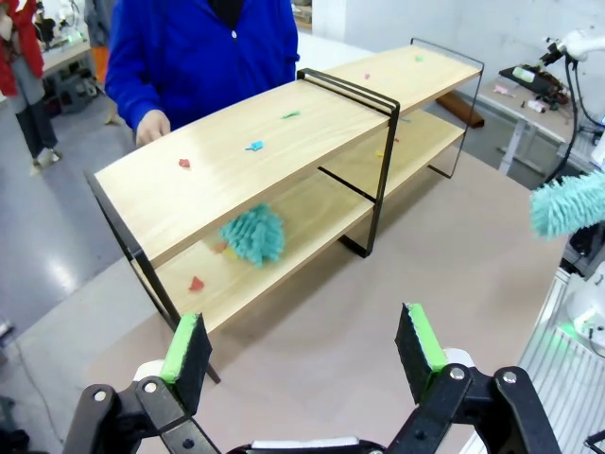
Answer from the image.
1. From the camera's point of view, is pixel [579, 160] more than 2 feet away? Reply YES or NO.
YES.
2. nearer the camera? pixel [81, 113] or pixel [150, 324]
Pixel [150, 324] is in front.
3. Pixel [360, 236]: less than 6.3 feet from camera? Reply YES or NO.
YES.
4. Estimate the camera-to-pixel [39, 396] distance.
About 4.0 feet from the camera.
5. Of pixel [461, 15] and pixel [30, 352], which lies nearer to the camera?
Pixel [30, 352] is nearer the lens.
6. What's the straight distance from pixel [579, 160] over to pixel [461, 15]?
About 7.2 feet.
